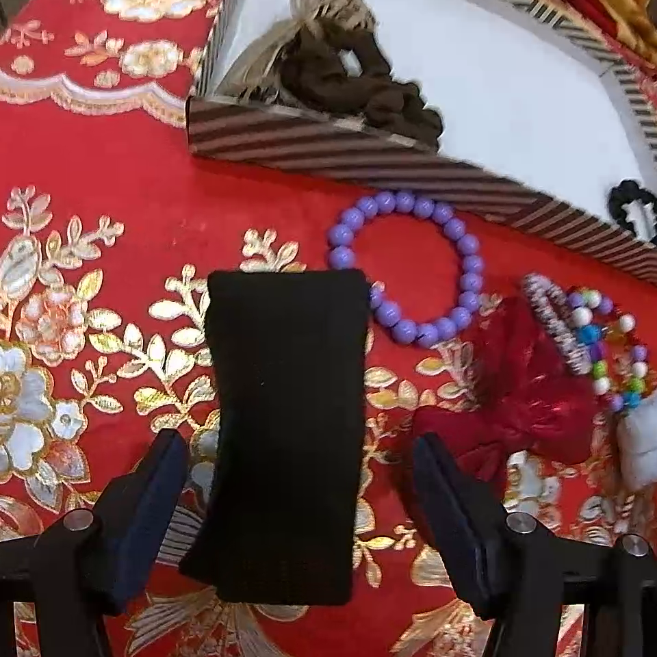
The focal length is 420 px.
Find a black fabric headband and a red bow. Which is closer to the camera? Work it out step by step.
Black fabric headband: at (285, 430), depth ≈ 11.6 cm
Red bow: at (515, 404), depth ≈ 14.6 cm
Compare the depths: 11.6 < 14.6
Closer to the camera: black fabric headband
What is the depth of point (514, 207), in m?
0.17
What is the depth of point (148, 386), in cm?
14.0
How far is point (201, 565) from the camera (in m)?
0.11
